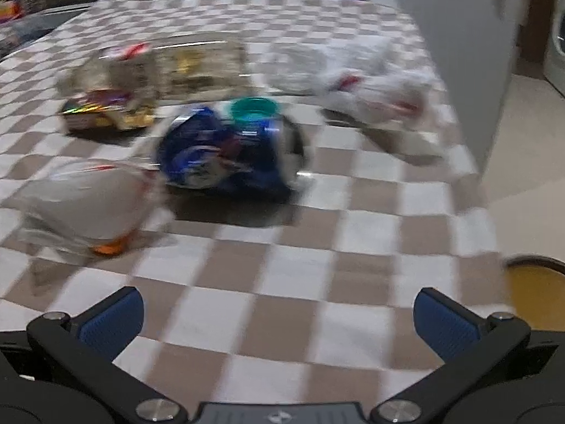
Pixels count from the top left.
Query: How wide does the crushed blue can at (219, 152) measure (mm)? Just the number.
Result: 47
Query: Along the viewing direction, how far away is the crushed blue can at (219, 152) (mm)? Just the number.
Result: 262
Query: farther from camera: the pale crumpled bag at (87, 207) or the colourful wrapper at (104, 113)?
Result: colourful wrapper
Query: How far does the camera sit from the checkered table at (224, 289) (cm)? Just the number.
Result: 22.9
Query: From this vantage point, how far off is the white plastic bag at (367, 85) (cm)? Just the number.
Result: 35.0
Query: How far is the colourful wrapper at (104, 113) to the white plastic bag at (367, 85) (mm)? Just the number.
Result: 243
